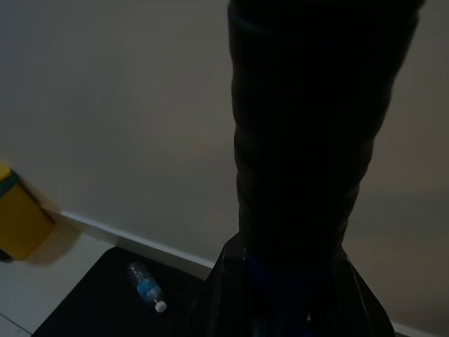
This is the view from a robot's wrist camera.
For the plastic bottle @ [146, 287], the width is 5.7 cm.
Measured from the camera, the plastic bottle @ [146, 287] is 94.8 cm away.
